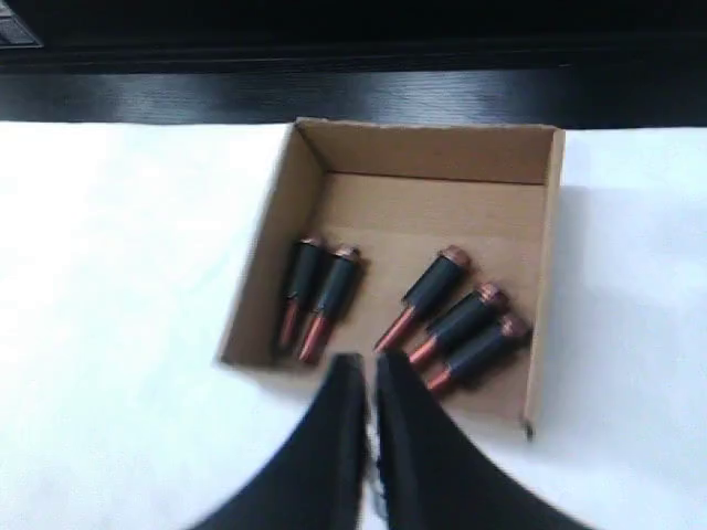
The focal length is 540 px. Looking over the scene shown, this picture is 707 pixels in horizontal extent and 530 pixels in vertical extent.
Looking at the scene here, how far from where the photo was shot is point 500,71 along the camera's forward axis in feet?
1.31

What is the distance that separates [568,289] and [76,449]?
290 mm

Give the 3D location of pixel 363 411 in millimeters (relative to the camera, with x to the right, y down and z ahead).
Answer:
(1, 31, 98)

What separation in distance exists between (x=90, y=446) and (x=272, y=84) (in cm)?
28.5

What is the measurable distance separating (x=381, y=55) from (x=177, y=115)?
0.568 ft

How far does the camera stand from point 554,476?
25.0 cm

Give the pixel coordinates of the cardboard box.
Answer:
(432, 156)

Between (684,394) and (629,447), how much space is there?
0.121 feet

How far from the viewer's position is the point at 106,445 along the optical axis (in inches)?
12.08

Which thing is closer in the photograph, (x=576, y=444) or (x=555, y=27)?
(x=576, y=444)

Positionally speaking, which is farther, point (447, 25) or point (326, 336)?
point (447, 25)

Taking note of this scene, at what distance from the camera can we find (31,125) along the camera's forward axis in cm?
46.1

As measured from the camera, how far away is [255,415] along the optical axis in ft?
0.97

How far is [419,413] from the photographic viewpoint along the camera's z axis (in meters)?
0.09

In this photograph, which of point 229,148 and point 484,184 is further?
point 229,148

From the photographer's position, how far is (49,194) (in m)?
0.42

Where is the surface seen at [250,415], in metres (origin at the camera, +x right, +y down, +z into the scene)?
(-0.060, 0.097, 0.297)

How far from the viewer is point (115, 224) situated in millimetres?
386
